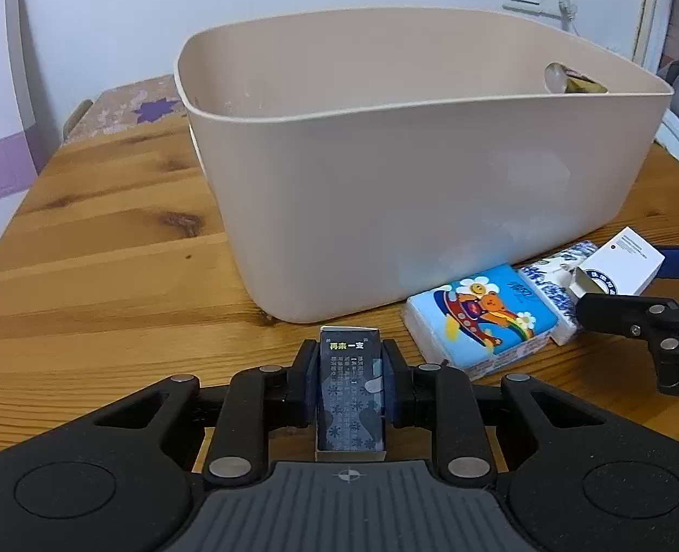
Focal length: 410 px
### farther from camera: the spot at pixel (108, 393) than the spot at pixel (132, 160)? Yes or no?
No

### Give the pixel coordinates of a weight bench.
No weight bench in this image

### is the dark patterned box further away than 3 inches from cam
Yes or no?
Yes

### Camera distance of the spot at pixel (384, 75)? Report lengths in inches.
About 12 inches

